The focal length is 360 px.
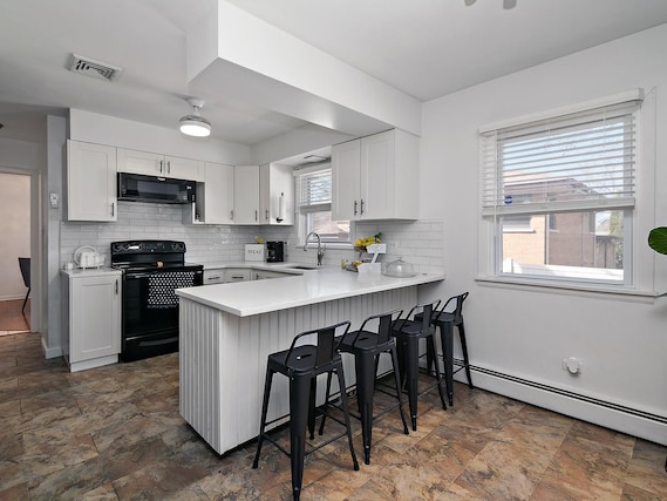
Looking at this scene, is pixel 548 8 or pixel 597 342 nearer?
pixel 548 8

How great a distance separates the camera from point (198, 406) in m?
2.20

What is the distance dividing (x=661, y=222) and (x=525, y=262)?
854 mm

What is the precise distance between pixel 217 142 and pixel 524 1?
3.68m

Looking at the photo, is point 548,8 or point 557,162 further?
point 557,162

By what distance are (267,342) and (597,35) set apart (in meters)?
2.80

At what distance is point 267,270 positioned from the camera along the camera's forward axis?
13.9 feet

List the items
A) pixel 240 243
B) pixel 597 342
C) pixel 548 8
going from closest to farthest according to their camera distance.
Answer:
pixel 548 8 → pixel 597 342 → pixel 240 243

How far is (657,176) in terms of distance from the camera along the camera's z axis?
2.15 m

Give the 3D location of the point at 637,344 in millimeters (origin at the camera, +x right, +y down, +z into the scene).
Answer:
(1916, 592, 2247)

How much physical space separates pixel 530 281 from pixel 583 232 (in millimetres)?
481

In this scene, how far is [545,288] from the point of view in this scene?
2606mm

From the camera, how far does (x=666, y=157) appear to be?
2119 mm

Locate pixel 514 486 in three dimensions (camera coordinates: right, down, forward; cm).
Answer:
(91, 118, 180)

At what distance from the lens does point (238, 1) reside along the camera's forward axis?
6.34 ft

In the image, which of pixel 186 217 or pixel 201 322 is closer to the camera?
pixel 201 322

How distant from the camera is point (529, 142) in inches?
106

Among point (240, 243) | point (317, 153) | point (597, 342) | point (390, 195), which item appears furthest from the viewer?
point (240, 243)

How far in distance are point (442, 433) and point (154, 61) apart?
319 centimetres

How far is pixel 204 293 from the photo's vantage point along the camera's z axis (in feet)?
7.06

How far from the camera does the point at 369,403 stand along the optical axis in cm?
203

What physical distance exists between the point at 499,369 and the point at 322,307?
1.52 metres

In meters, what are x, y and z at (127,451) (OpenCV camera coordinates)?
(-1.19, 1.16, 2.15)
